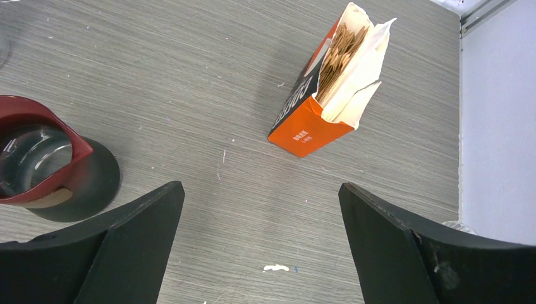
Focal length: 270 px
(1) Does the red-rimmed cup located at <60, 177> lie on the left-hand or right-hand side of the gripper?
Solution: Left, judging by the image.
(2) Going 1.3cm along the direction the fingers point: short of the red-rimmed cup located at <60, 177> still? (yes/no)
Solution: Yes.
